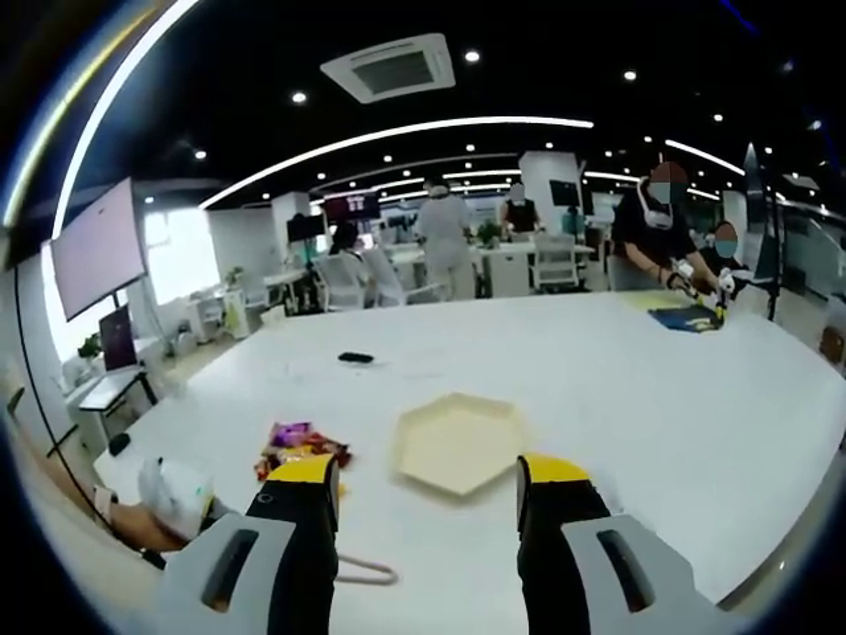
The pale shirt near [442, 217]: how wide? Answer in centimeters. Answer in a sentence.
The real-world width of the pale shirt near [442, 217] is close to 40 cm.
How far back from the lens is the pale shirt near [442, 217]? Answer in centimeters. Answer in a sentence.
From the lens, the pale shirt near [442, 217] is about 225 cm away.
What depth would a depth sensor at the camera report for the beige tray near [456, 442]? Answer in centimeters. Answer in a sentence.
The z-distance from the camera to the beige tray near [456, 442] is 42 cm.
